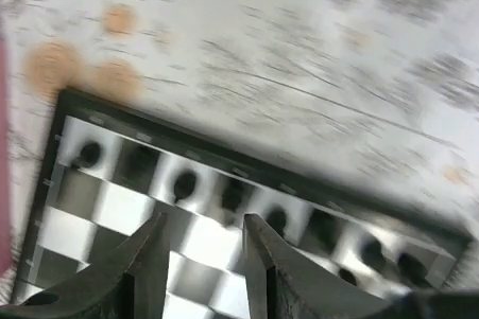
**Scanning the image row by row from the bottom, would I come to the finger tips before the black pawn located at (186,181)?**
yes

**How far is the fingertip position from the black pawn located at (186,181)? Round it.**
0.11 metres

